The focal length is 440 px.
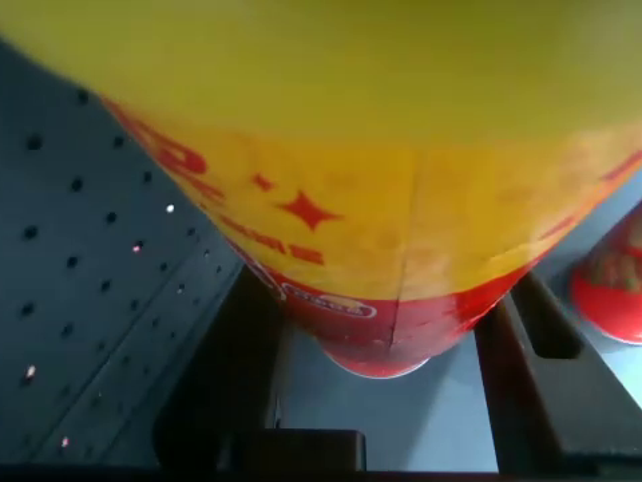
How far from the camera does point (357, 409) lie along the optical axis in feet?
0.809

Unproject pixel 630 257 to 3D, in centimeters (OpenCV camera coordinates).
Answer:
(16.3, 0.9, 22.3)

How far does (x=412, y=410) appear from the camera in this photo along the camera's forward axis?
243 millimetres

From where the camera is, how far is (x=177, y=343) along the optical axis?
245mm

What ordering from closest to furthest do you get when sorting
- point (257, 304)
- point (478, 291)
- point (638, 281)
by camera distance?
1. point (478, 291)
2. point (257, 304)
3. point (638, 281)

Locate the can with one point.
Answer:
[412, 229]

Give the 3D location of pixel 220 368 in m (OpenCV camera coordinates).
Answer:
(-0.017, 0.022, 0.078)

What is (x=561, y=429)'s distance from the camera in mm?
64

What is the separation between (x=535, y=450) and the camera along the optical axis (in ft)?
0.226

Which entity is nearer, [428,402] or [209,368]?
[209,368]

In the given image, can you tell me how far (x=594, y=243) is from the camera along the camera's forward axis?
0.935ft

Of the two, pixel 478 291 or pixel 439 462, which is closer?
pixel 478 291

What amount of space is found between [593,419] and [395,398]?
0.633 feet

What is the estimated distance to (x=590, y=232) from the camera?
29.0 cm

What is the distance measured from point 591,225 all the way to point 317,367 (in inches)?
8.25

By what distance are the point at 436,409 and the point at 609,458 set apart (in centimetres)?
19.3

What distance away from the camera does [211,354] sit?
0.080 m

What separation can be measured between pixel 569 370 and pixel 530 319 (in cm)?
1.4
